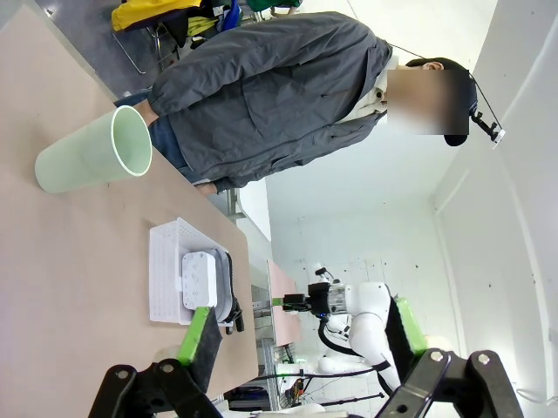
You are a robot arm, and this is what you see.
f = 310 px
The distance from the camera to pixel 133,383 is 9cm.
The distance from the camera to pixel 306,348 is 341cm.
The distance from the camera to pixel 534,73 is 151cm.
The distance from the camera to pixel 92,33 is 152cm.
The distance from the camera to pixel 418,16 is 199cm.
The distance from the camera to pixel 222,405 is 103cm.
